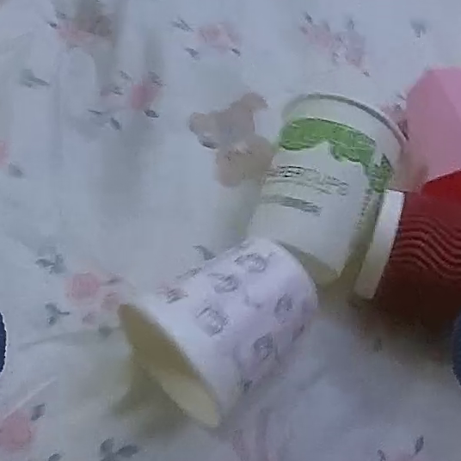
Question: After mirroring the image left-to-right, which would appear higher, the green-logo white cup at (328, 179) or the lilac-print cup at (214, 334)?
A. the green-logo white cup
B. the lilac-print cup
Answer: A

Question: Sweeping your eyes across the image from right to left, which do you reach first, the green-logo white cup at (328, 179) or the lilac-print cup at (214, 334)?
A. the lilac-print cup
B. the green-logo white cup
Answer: B

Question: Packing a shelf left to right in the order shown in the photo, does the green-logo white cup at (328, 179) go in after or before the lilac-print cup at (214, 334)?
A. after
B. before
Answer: A

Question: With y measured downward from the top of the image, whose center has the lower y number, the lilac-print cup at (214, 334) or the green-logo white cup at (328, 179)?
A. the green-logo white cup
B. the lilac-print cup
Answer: A

